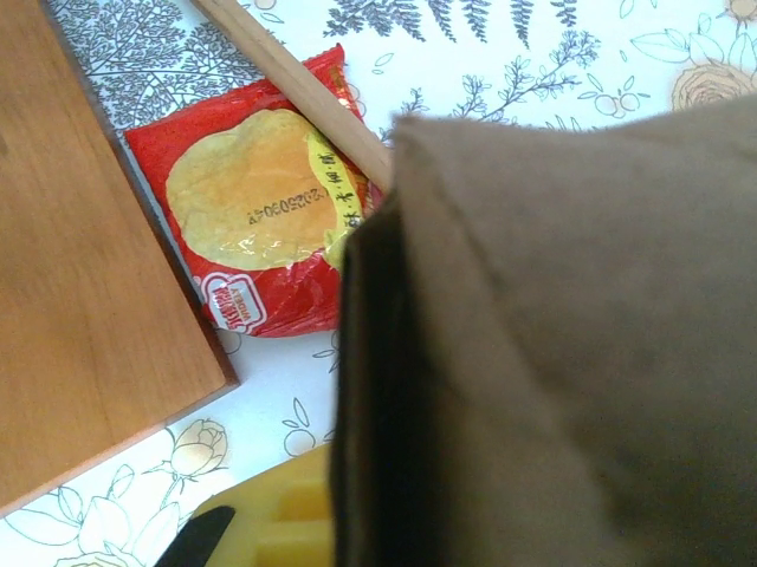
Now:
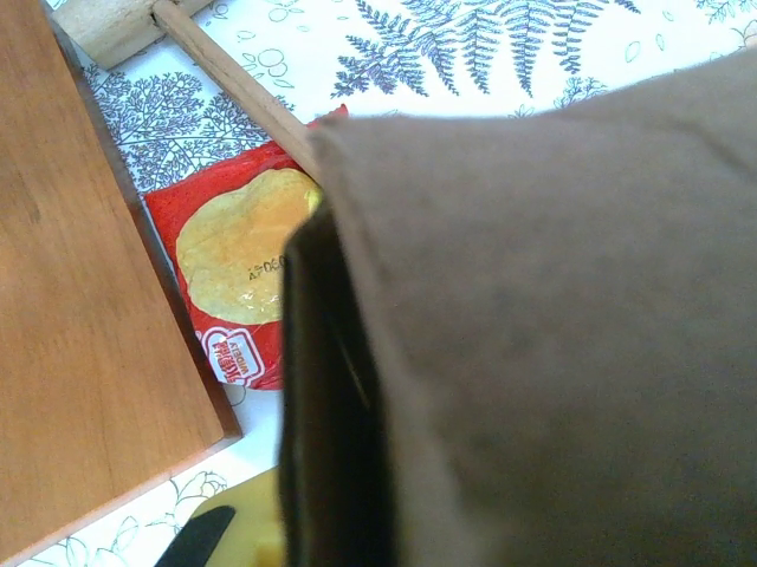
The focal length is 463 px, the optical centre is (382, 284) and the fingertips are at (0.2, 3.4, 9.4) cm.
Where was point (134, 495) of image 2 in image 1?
[130, 443]
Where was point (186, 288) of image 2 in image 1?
[179, 232]
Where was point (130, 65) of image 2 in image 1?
out of view
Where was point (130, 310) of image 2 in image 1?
[119, 254]
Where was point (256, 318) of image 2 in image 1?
[257, 264]
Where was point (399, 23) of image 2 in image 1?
out of view
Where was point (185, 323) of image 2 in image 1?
[179, 269]
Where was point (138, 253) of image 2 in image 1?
[125, 195]
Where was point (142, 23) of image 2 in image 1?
out of view
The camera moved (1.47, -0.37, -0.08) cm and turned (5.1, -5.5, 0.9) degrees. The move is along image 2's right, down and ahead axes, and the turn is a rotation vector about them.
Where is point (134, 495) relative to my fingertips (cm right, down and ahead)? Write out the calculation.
In image 1: (130, 443)
Lens distortion: small
Corrected for the turn = (130, 443) rotated by (-5.1, 5.5, -0.9) degrees = (180, 486)
Parallax in x = 180 − 134 = 46 px
Pixels from centre = 180 − 382 = -202 px
Depth = (focal length × move right − pixels from centre × move ahead) ÷ parallax = (463 × 1.47 − (-202) × (-0.08)) ÷ 46 = (680.61 − 16.16) ÷ 46 = 664.45 ÷ 46 = 14.4 cm
Right of the camera ≈ -7.8 cm
Down from the camera ≈ 6.7 cm
From the fingertips = (right, down, depth) − fingertips = (-7.8, 6.7, 14.4) − (0.2, 3.4, 9.4) = (-8.0, 3.3, 5.0) cm
Between the fingers? no
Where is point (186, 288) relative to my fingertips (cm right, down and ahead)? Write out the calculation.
In image 1: (179, 232)
Lens distortion: small
Corrected for the turn = (179, 232) rotated by (-5.1, 5.5, -0.9) degrees = (231, 277)
Parallax in x = 231 − 186 = 45 px
Pixels from centre = 231 − 382 = -151 px
Depth = (focal length × move right − pixels from centre × move ahead) ÷ parallax = (463 × 1.47 − (-151) × (-0.08)) ÷ 45 = (680.61 − 12.08) ÷ 45 = 668.53 ÷ 45 = 14.9 cm
Right of the camera = (x − centre x) × depth ÷ focal length = (186 − 382) × 14.9 ÷ 463 = -6.3 cm
Down from the camera = (y − centre y) × depth ÷ focal length = (288 − 284) × 14.9 ÷ 463 = 0.1 cm
From the fingertips = (right, down, depth) − fingertips = (-6.3, 0.1, 14.9) − (0.2, 3.4, 9.4) = (-6.5, -3.3, 5.5) cm
Between the fingers? no
